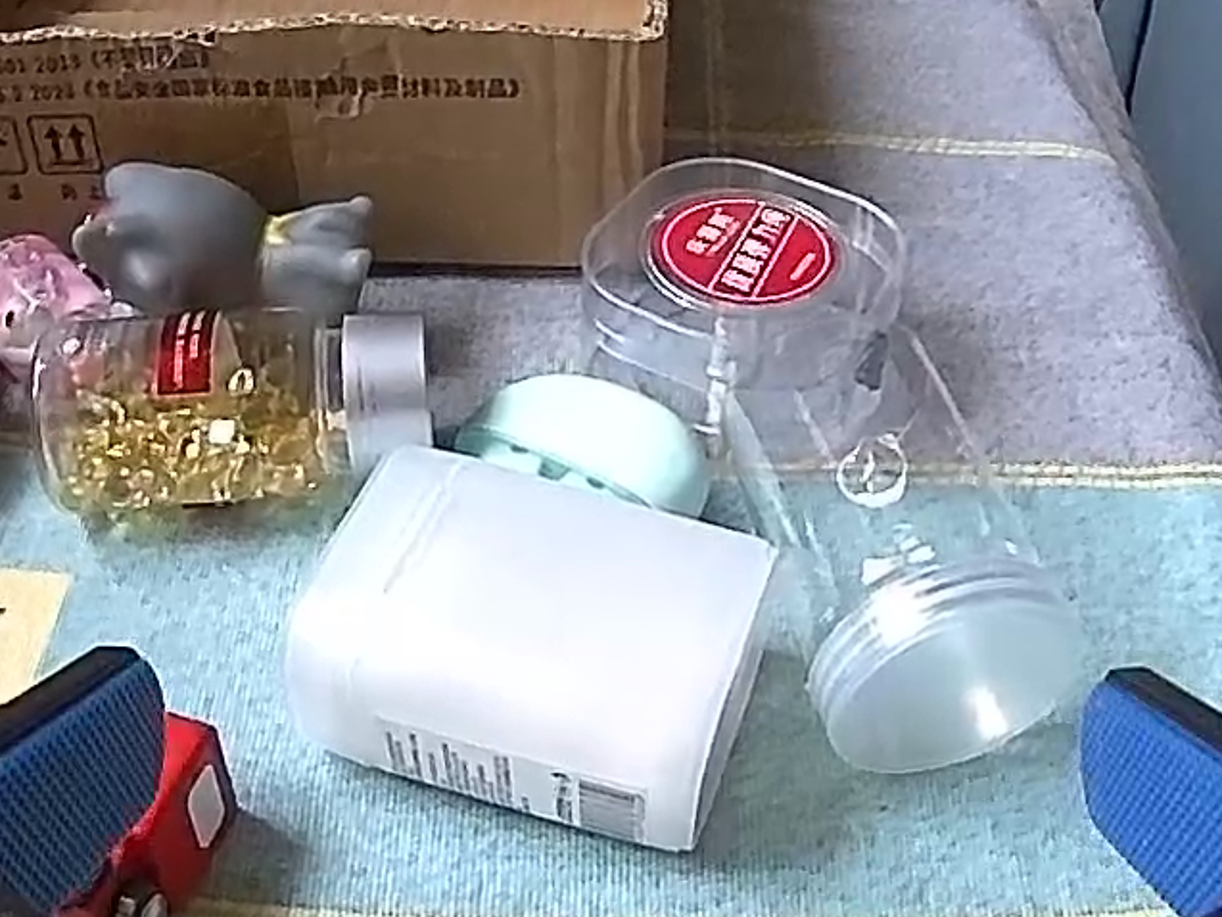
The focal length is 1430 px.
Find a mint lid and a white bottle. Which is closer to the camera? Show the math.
Mint lid: pixel (582, 444), depth ≈ 32.3 cm
White bottle: pixel (530, 647), depth ≈ 25.6 cm
Depths: 25.6 < 32.3
Closer to the camera: white bottle
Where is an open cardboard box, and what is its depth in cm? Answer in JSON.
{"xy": [233, 117], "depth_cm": 36.6}
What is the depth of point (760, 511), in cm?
33.8
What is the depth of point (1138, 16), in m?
1.14
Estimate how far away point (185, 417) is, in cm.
30.9
